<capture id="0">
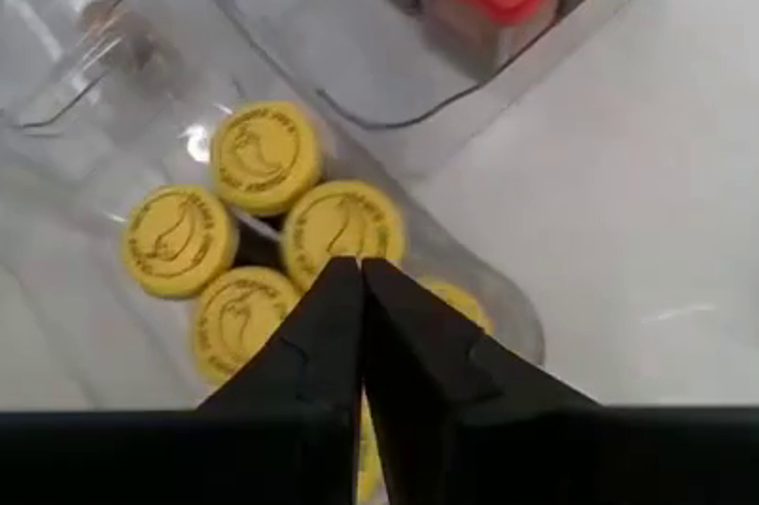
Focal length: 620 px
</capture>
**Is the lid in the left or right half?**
left

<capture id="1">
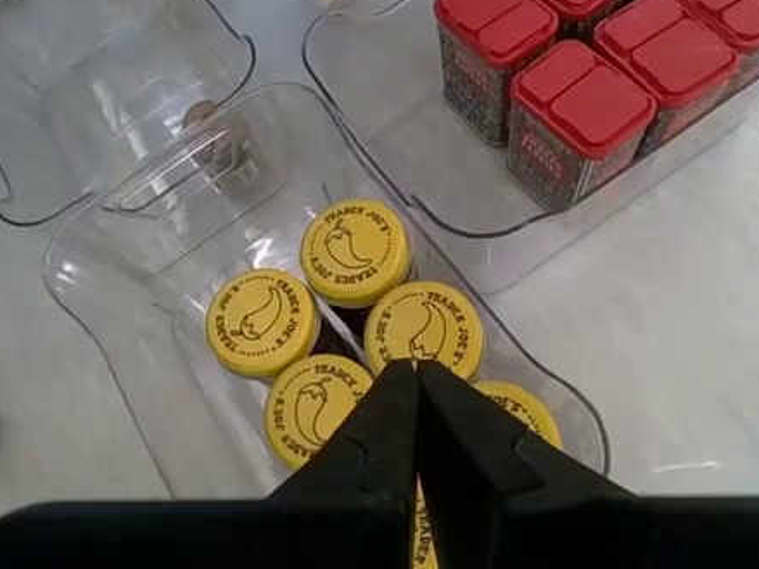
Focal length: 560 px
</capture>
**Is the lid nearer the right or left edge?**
left

